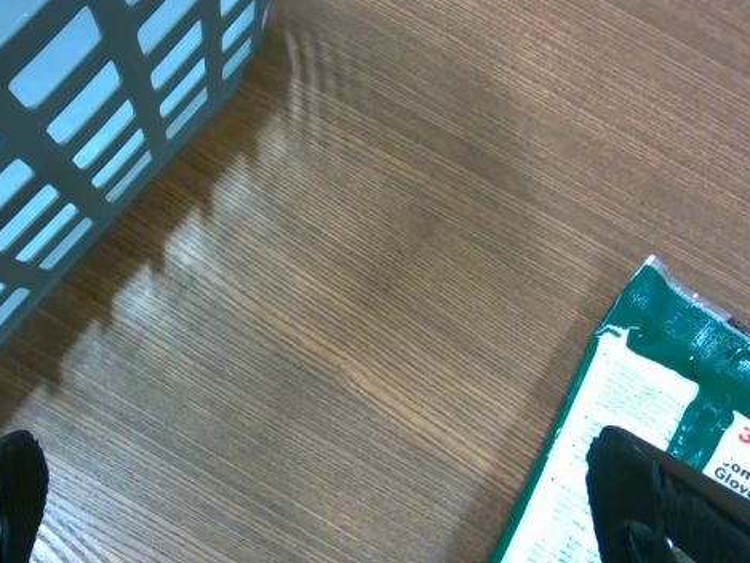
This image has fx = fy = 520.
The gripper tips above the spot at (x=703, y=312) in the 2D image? No.
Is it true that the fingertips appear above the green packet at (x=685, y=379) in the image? No.
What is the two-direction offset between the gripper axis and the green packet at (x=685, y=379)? 184 millimeters right, 88 millimeters down.
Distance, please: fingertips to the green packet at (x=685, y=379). 246 millimeters.
